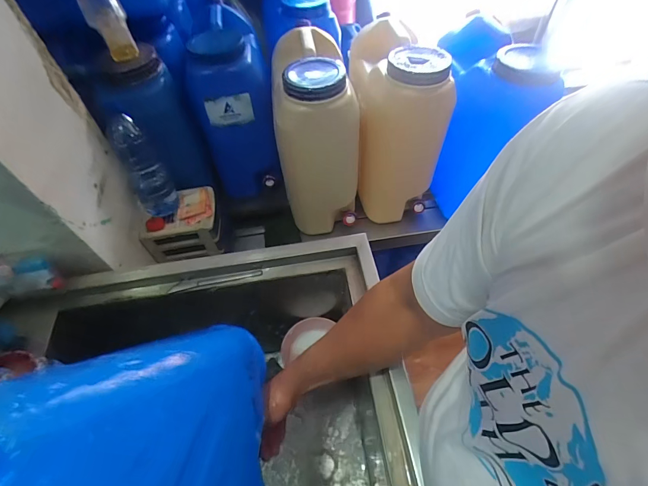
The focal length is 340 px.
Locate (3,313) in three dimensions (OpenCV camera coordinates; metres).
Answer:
(-0.537, 0.119, 0.577)

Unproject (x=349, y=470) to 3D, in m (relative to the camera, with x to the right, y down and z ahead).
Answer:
(0.057, 0.506, 0.763)

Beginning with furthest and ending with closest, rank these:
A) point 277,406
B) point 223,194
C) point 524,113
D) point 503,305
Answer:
point 223,194 → point 524,113 → point 277,406 → point 503,305

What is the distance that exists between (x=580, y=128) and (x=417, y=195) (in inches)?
28.12

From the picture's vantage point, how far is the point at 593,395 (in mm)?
186

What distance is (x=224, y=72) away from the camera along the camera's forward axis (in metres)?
0.733

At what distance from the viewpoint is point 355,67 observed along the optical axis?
841mm

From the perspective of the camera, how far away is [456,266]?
0.306 m

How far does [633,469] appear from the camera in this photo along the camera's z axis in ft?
0.553

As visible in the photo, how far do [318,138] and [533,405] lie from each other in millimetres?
590

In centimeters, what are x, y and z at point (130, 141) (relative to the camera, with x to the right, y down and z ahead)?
(-38.2, -20.1, 68.0)

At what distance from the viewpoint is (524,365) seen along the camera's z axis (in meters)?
0.226

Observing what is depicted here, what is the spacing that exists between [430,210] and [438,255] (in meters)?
0.672

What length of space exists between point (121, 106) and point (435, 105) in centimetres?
60.7

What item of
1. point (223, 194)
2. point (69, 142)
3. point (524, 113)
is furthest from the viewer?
point (223, 194)

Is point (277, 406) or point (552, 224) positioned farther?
point (277, 406)

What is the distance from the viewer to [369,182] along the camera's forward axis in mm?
856

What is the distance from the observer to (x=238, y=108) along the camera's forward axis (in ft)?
2.519

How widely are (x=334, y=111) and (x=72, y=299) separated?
0.573m

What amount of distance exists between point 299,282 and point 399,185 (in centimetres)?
40.1

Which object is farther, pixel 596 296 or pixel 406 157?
pixel 406 157

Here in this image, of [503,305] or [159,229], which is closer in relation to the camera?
[503,305]

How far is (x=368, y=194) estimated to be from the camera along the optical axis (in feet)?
2.908
